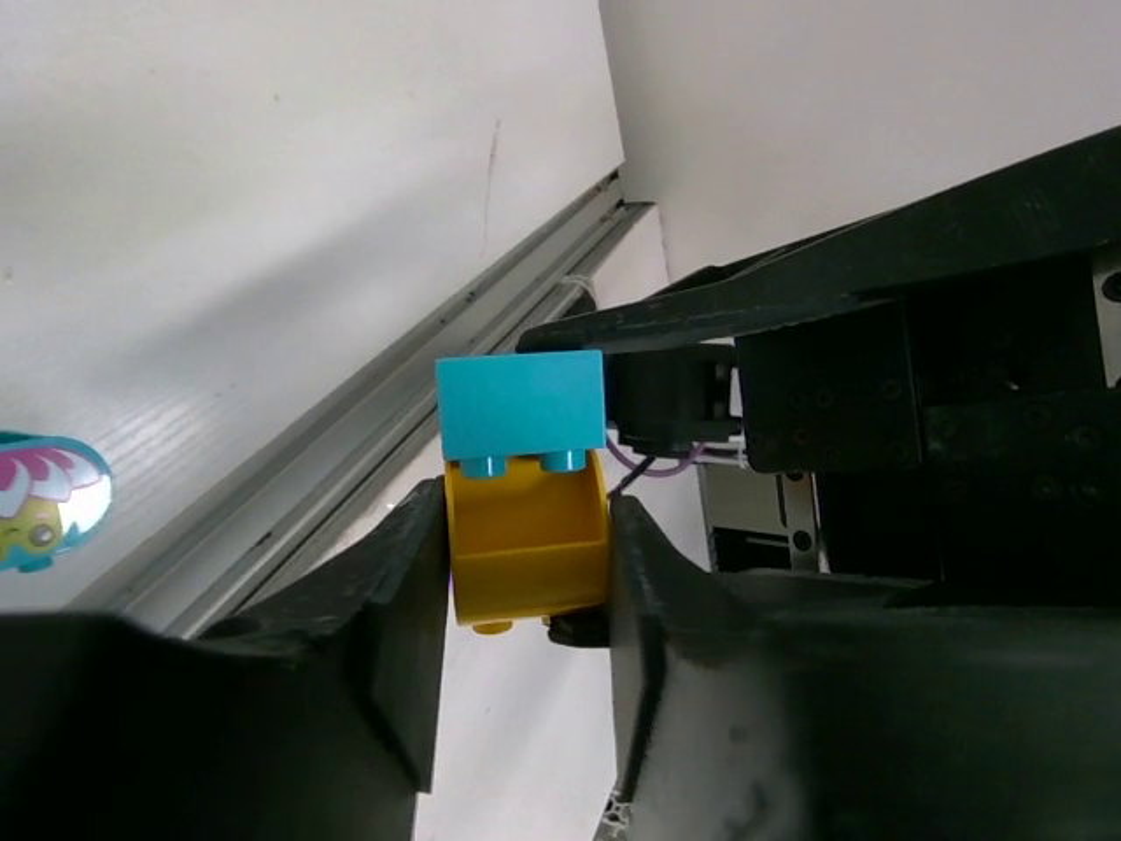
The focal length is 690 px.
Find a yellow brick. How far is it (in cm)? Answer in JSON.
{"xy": [526, 544], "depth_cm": 13.7}
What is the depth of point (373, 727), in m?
0.082
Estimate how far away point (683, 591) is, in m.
0.088
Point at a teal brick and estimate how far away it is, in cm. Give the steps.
Location: (521, 407)
Opposite edges: (439, 419), (606, 408)
Size in the image = sqrt((606 - 439)^2 + (419 - 408)^2) = 167 px
Actual size: about 3.2 cm
Depth = focal length * actual size / size in the image = 690 * 3.2 / 167 = 13.2 cm
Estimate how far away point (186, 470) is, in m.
0.289
